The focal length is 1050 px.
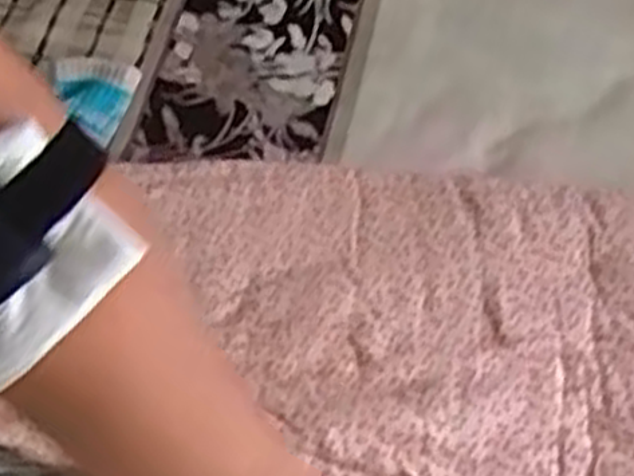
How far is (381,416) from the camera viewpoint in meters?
0.681

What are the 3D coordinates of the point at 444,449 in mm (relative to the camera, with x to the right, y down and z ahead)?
(80, 134, 679)

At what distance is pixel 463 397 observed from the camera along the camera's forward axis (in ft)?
2.271

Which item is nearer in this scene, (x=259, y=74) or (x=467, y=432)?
(x=467, y=432)

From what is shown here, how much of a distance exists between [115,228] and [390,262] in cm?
41.3

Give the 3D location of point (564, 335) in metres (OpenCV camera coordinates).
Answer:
(0.166, 0.065, 0.724)

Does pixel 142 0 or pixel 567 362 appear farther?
pixel 142 0

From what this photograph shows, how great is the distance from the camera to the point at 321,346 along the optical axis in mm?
700

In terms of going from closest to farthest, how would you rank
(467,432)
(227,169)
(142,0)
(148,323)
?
(148,323) < (467,432) < (227,169) < (142,0)

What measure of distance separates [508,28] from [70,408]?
2.013 ft

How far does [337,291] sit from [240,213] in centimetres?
8.9

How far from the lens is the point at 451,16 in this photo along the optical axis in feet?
2.900

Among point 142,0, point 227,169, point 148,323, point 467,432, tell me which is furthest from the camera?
point 142,0

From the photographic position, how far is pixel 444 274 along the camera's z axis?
0.737 meters

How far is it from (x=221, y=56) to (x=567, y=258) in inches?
11.88

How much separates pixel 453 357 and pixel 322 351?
8.7 centimetres

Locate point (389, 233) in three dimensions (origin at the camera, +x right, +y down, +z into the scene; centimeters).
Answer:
(5.1, -0.3, 74.7)

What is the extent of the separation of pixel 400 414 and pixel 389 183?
17.7 centimetres

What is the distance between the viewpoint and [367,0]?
2.803 feet

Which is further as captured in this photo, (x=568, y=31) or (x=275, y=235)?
(x=568, y=31)

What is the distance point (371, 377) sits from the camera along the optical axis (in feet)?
2.274

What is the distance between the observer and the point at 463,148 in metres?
0.809

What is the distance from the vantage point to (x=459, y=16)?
881 millimetres
